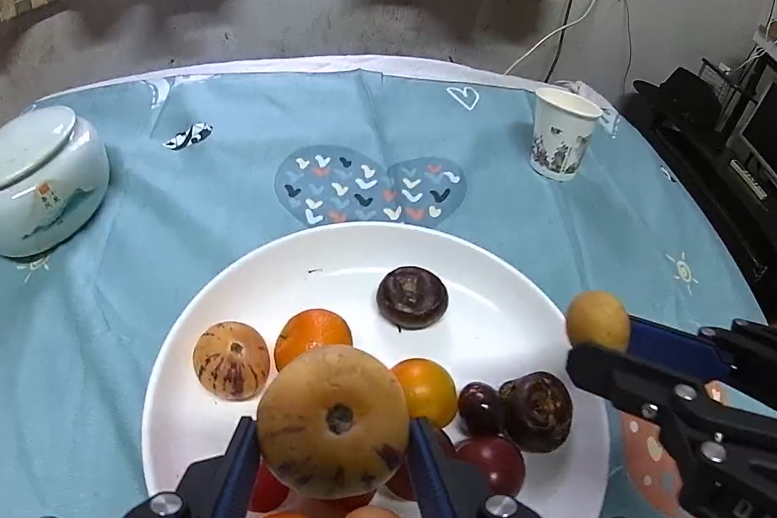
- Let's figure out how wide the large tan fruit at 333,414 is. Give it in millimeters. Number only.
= 43
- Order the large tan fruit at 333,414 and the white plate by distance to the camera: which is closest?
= large tan fruit
